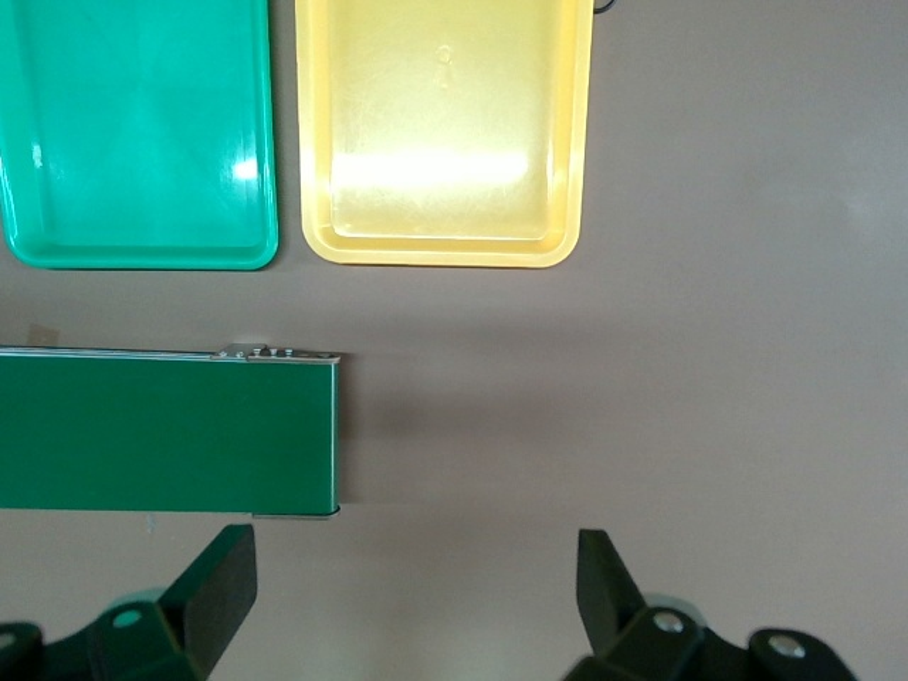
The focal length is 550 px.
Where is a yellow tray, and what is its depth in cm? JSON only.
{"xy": [443, 107], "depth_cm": 52.5}
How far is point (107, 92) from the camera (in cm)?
51.2
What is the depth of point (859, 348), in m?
0.585
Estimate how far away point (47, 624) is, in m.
0.608
